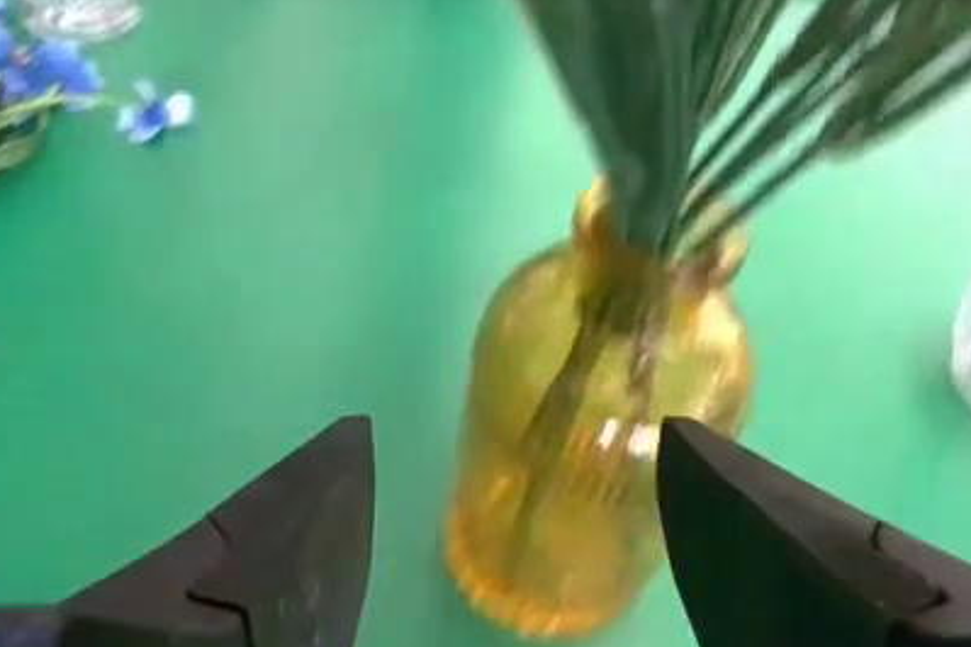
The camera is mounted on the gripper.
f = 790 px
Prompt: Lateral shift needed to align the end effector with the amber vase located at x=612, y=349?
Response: The left/right gap between the gripper fingers and the amber vase located at x=612, y=349 measures 0.9 in right.

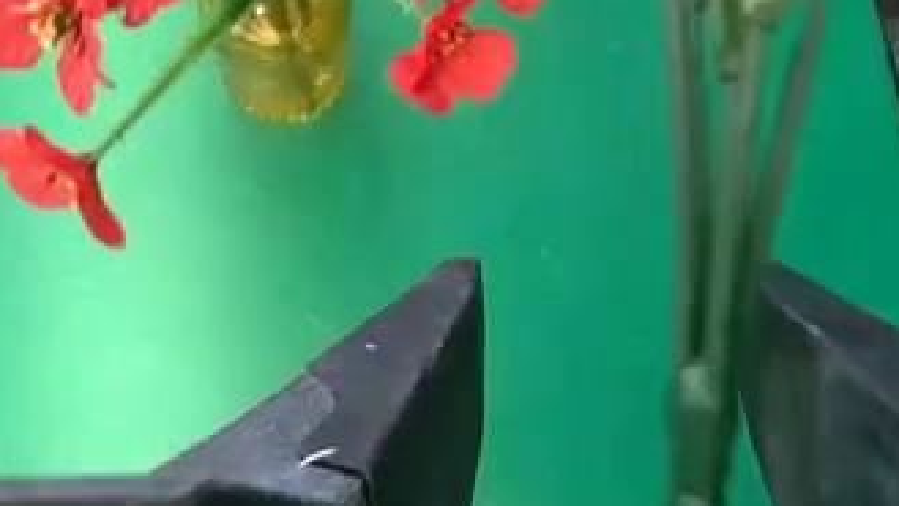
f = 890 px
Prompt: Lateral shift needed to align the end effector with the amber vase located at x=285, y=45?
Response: The left/right gap between the gripper fingers and the amber vase located at x=285, y=45 measures 4.4 in left.

